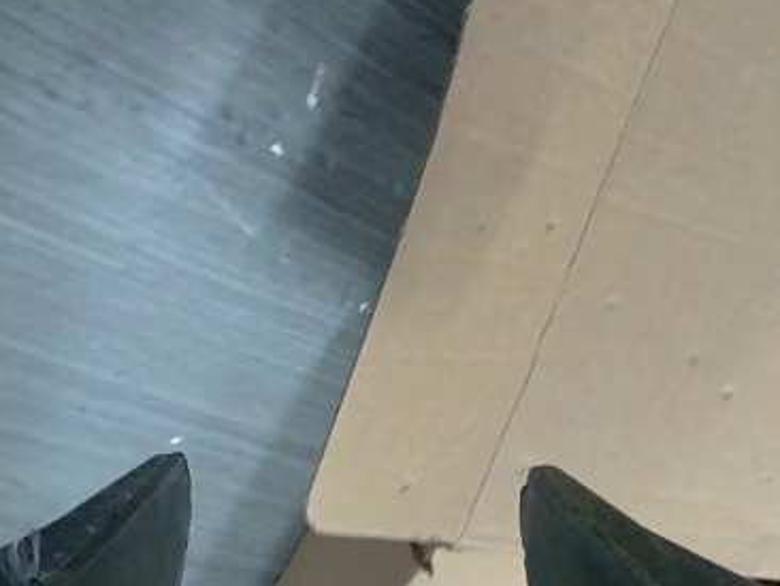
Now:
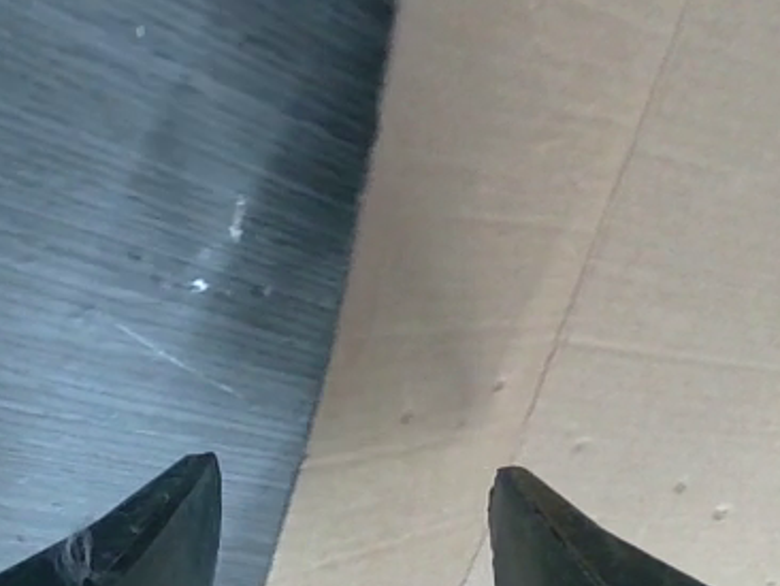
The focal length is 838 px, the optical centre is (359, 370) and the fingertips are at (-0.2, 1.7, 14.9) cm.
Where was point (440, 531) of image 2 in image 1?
[493, 361]
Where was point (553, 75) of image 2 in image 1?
out of view
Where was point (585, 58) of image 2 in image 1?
out of view
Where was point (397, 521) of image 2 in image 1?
[462, 335]
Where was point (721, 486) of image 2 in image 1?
[728, 367]
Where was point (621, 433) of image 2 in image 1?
[646, 297]
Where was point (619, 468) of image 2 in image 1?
[643, 332]
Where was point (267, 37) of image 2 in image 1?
out of view
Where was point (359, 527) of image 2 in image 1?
[432, 328]
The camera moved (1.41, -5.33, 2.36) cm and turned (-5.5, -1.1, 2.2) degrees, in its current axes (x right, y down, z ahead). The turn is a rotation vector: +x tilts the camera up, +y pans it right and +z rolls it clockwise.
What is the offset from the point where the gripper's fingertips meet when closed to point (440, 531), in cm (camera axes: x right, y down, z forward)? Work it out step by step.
In image 1: (493, 361)
Lens distortion: small
Corrected for the turn = (493, 361) rotated by (5.5, 1.1, -2.2) degrees = (508, 275)
Disparity in y = 275 - 531 = -256 px
Pixels from centre = 275 - 370 = -95 px
Depth = (focal length * move down - pixels from centre * move ahead) / disparity = (838 * (-5.33) - (-95) * 2.36) / (-256) = (-4466.54 - (-224.2)) / (-256) = -4242.34 / (-256) = 16.6 cm
Right of the camera = (x - centre x) * depth / focal length = (440 - 359) * 16.6 / 838 = 1.6 cm
Down from the camera = (y - centre y) * depth / focal length = (531 - 370) * 16.6 / 838 = 3.2 cm
From the fingertips = (right, down, depth) - fingertips = (1.6, 3.2, 16.6) - (-0.2, 1.7, 14.9) = (1.8, 1.5, 1.7) cm
Would the fingertips close on that exact spot? no
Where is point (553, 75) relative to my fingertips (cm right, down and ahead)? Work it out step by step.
In image 1: out of view, so can't triangulate
Estimated depth ≈ 13.4 cm
Right of the camera = (x - centre x) * depth / focal length = (553 - 359) * 13.4 / 838 = 3.1 cm
Down from the camera = (y - centre y) * depth / focal length = (75 - 370) * 13.4 / 838 = -4.7 cm
From the fingertips = (right, down, depth) - fingertips = (3.1, -4.7, 13.4) - (-0.2, 1.7, 14.9) = (3.3, -6.4, -1.5) cm
Would the fingertips close on that exact spot? no
